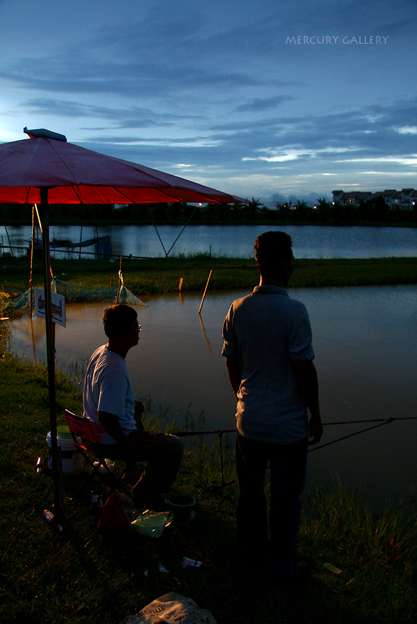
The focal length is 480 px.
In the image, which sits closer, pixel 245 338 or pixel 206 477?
pixel 245 338

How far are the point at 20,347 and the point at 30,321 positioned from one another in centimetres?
185

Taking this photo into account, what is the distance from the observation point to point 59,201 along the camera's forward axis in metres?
4.32

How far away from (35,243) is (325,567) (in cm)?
1973

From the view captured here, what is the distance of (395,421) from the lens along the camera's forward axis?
5477 mm

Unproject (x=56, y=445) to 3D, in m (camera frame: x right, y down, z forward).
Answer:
(-0.92, 0.81, 2.91)

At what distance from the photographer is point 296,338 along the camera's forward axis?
224cm

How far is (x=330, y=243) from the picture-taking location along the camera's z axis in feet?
149

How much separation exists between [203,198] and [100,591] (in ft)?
7.62

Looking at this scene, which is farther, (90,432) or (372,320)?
(372,320)

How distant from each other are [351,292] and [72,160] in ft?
41.8

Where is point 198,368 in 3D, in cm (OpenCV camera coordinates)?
(-15, 85, 721)

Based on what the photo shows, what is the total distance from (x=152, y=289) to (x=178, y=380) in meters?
7.55

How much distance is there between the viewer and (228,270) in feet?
60.2

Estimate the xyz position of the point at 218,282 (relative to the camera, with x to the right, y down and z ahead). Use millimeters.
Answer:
(322, -912, 14930)

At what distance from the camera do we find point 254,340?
238 centimetres

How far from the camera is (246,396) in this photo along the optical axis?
2465mm

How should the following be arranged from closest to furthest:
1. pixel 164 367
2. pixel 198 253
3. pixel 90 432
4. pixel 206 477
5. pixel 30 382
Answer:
pixel 90 432 → pixel 206 477 → pixel 30 382 → pixel 164 367 → pixel 198 253

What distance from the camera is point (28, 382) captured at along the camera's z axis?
19.1ft

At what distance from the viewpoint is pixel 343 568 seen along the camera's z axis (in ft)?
9.04

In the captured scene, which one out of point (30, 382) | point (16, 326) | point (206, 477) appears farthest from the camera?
point (16, 326)

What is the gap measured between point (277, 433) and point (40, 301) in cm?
194

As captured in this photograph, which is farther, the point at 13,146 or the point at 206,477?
the point at 206,477
